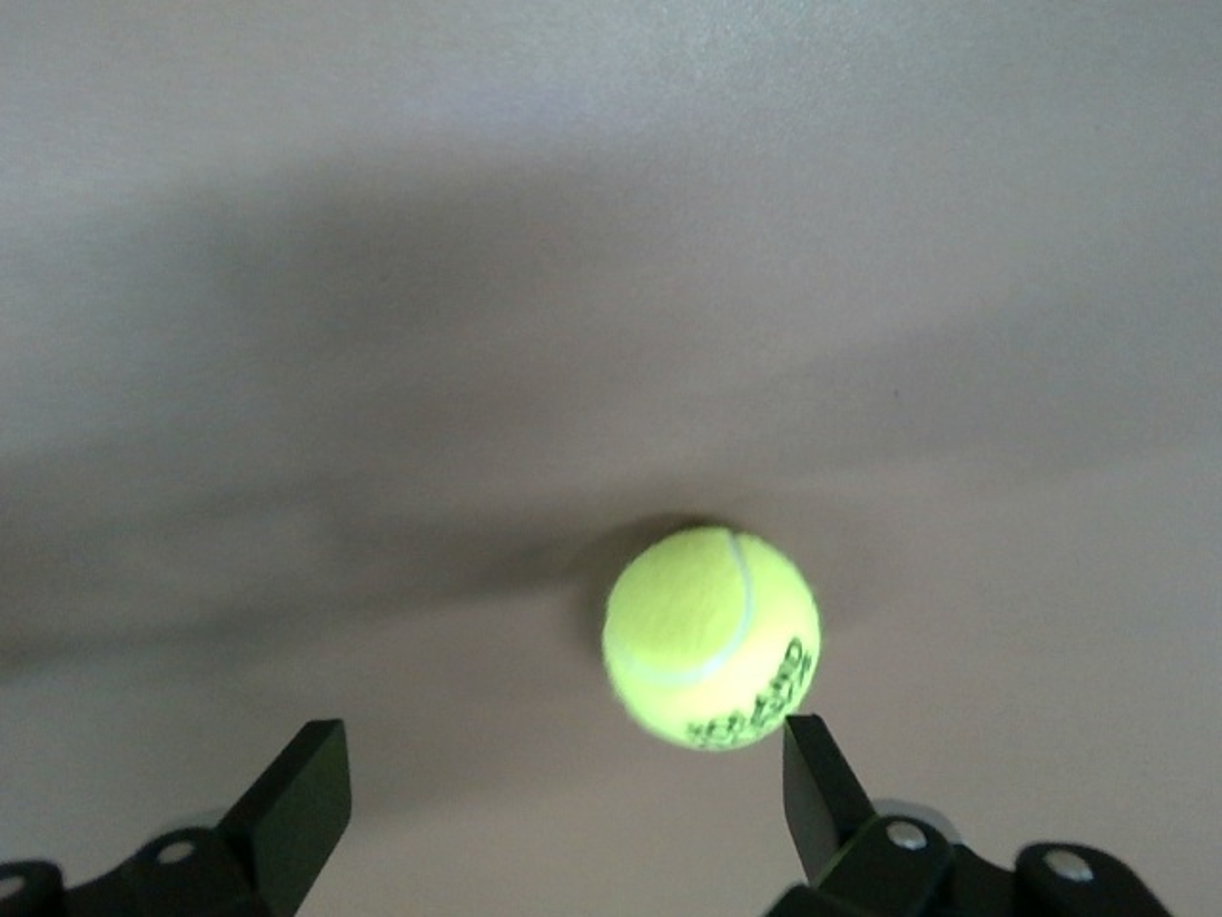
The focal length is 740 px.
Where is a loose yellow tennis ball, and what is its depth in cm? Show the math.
Location: (711, 637)
Endpoints: (699, 750), (723, 528)
Span in pixels = sqrt((723 - 699)**2 + (750 - 528)**2) = 223 px
Physical span ~ 6.9 cm
Depth = focal length * physical span / span in pixels = 740 * 6.9 / 223 = 22.9 cm
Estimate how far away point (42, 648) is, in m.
0.263
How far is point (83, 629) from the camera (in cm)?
26.1
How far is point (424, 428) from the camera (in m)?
0.238
